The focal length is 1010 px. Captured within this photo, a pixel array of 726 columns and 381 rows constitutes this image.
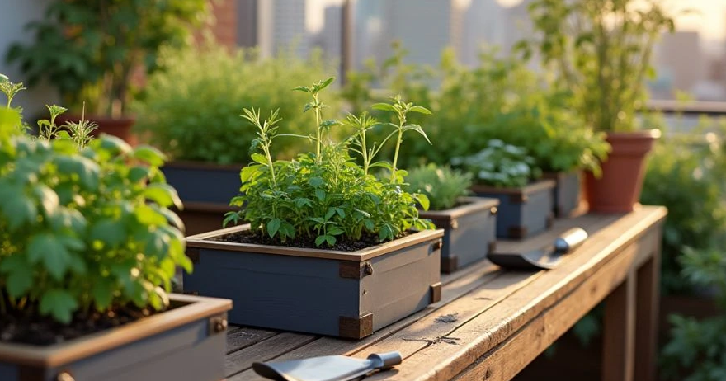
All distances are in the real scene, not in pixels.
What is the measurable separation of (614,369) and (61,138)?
2462 mm

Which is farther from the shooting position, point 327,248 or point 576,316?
point 576,316

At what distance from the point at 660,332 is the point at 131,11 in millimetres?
2669

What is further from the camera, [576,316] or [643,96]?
[643,96]

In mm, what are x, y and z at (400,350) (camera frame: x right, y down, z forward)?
(62, 265, 1662)

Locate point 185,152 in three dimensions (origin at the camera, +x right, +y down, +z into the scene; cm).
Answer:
(-56, -12, 317)

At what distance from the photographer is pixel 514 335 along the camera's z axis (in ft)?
6.48

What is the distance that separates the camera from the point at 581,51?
386 cm

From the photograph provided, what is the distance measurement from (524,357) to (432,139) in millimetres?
1378

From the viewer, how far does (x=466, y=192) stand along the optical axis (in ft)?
8.58

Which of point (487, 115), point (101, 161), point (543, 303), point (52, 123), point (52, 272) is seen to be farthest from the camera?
point (487, 115)

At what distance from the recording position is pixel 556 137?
10.8ft

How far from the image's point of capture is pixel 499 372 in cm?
189

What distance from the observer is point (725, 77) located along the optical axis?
20.2ft

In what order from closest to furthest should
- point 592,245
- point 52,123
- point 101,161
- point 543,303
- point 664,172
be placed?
1. point 101,161
2. point 52,123
3. point 543,303
4. point 592,245
5. point 664,172

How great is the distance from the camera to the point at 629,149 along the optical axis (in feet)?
12.0

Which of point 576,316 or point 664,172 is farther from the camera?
point 664,172

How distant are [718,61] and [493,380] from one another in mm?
5199

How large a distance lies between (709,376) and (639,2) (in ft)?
4.71

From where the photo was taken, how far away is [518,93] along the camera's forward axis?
3.65 meters

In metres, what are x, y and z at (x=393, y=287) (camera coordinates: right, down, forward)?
(0.06, 0.18, 1.84)

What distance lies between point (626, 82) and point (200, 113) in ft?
5.43

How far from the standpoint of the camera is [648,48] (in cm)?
379
